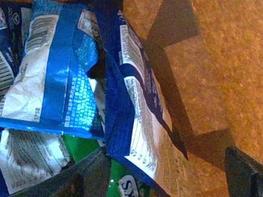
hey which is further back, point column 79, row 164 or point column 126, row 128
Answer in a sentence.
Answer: Between point column 79, row 164 and point column 126, row 128, the greater distance from the camera belongs to point column 126, row 128.
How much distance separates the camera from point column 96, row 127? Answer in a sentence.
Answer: The distance between the lens and point column 96, row 127 is 16.1 cm.
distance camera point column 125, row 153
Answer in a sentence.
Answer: Seen from the camera, point column 125, row 153 lies at a depth of 13.7 cm.
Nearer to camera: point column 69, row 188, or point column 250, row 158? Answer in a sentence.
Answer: Point column 69, row 188 and point column 250, row 158 differ in depth, and the closer of them is point column 69, row 188.
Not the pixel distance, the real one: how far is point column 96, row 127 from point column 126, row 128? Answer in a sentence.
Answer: In the real scene, point column 96, row 127 and point column 126, row 128 are separated by 2.3 cm, point to point.
